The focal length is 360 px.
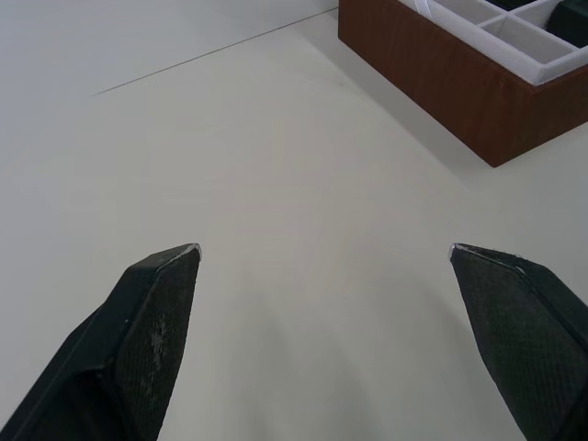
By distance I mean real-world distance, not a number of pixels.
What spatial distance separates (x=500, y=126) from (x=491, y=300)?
0.147 m

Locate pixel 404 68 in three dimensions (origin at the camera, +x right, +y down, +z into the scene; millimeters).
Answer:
(74, -102, 242)

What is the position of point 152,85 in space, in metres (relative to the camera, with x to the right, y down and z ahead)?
(-0.114, -0.108, 0.290)

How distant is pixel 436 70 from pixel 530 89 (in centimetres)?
6.0

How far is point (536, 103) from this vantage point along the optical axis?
17.5 cm

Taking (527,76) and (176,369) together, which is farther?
(527,76)

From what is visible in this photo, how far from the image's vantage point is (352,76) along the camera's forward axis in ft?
0.897

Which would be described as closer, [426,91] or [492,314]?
[492,314]

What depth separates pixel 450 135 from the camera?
228mm

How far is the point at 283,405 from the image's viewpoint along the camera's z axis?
0.452 feet

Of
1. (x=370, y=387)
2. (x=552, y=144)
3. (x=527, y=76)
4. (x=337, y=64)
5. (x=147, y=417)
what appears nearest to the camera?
(x=147, y=417)

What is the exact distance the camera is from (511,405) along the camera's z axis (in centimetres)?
7.4

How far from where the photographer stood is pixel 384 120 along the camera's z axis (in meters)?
0.243

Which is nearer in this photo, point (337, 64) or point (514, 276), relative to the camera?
point (514, 276)

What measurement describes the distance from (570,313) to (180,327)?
7.8 cm

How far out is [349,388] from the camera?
141mm

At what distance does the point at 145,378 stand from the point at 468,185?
19.5 cm

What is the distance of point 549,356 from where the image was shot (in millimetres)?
63

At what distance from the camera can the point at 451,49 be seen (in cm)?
20.0

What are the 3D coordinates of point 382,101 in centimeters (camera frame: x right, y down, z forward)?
(6.2, -8.3, 25.4)

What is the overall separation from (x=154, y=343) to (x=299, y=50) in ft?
0.937

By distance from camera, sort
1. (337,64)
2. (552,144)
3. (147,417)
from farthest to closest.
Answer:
(337,64)
(552,144)
(147,417)

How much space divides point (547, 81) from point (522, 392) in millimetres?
160
